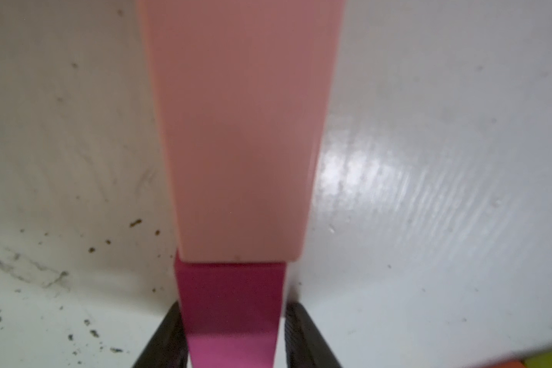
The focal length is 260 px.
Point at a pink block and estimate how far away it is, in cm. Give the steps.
Pixel: (230, 297)
Opposite edges: (182, 320), (278, 326)
Apparent size = √((278 − 182)² + (326 − 320)²) = 96 px
Real size ≈ 2.8 cm
Depth = focal length × real size / apparent size = 260 × 2.8 / 96 = 7.6 cm
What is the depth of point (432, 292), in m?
0.093
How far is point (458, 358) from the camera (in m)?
0.118
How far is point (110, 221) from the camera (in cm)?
7.4
